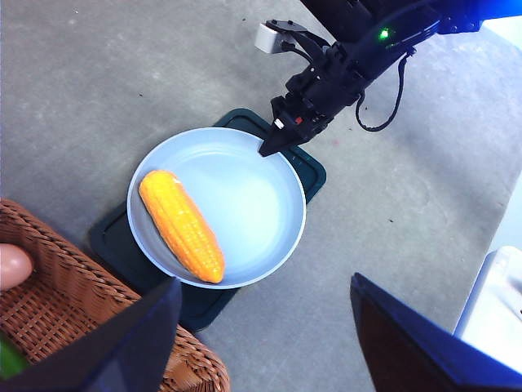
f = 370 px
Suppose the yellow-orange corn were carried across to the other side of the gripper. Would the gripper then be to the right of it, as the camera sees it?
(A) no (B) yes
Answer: A
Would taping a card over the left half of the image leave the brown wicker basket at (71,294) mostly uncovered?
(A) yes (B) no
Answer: B
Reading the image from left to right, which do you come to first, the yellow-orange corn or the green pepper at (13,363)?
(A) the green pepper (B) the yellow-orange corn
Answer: A
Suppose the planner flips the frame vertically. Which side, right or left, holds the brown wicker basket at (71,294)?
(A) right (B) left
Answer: B
